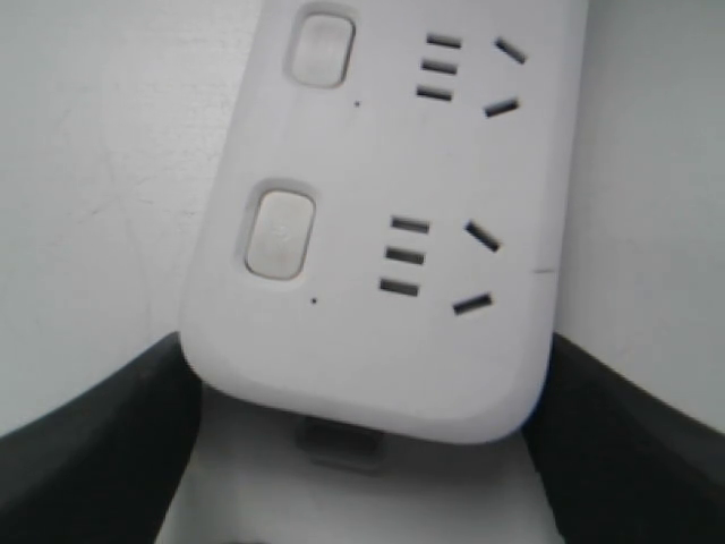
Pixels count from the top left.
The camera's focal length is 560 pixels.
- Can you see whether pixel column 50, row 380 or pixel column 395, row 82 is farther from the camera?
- Pixel column 50, row 380
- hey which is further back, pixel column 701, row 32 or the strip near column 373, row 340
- Pixel column 701, row 32
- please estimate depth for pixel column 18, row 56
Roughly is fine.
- Around 16 cm
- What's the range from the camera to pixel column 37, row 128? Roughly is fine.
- Around 15 cm
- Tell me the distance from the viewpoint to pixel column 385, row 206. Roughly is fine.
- Around 10 cm
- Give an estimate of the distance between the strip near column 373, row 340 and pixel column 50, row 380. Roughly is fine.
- Around 9 cm
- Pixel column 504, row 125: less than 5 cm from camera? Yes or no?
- No
